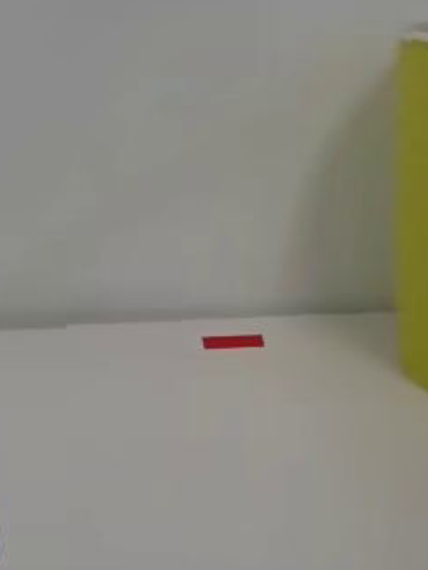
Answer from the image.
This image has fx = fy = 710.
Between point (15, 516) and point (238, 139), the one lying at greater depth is point (238, 139).
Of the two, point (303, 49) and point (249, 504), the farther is point (303, 49).
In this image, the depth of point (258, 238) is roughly 56.2 cm.
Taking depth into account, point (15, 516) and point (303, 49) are 36.1 cm apart.
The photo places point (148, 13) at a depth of 49.5 cm.
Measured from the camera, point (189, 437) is 43.4 cm away.
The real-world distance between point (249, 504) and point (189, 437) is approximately 7.0 cm.
